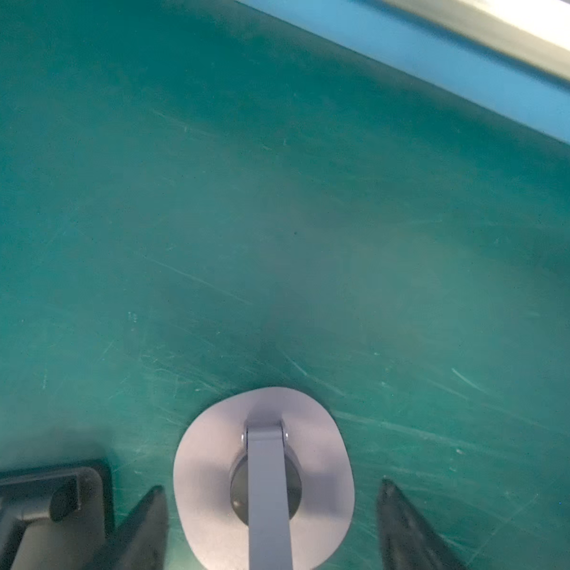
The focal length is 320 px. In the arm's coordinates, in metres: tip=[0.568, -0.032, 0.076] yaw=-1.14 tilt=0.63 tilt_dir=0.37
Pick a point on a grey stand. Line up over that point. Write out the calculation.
Grey stand: at (267, 488)
Spot straight below the gripper: (263, 477)
Gap right in the image ≈ 0.001 m
Gap up in the image ≈ -0.004 m
Image right, in the arm's axes = (cos(yaw), sin(yaw)) = (cos(-1.14), sin(-1.14)) = (0.418, -0.909)
Image up, in the arm's axes = (-sin(yaw), cos(yaw)) = (0.909, 0.418)
Move = gap right × image right + gap up × image up = 0.001 × (0.418, -0.909) + (-0.004) × (0.909, 0.418) = (-0.003, -0.003) m
Goal = tip + move = (0.568, -0.032) + (-0.003, -0.003) = (0.565, -0.035) m
Distance to move = √((-0.003)² + (-0.003)²) = 0.004 m
Lined up before the move (within 0.02 m)? 0.004 < 0.02, so yes
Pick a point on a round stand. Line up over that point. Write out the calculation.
Round stand: at (251, 440)
Spot straight below the gripper: (263, 477)
Gap right in the image ≈ -0.005 m
Gap up in the image ≈ 0.008 m
Image right, in the arm's axes = (cos(yaw), sin(yaw)) = (cos(-1.14), sin(-1.14)) = (0.418, -0.909)
Image up, in the arm's axes = (-sin(yaw), cos(yaw)) = (0.909, 0.418)
Move = gap right × image right + gap up × image up = -0.005 × (0.418, -0.909) + 0.008 × (0.909, 0.418) = (0.005, 0.008) m
Goal = tip + move = (0.568, -0.032) + (0.005, 0.008) = (0.573, -0.024) m
Distance to move = √(0.005² + 0.008²) = 0.009 m
Lined up before the move (within 0.02 m)? 0.009 < 0.02, so yes
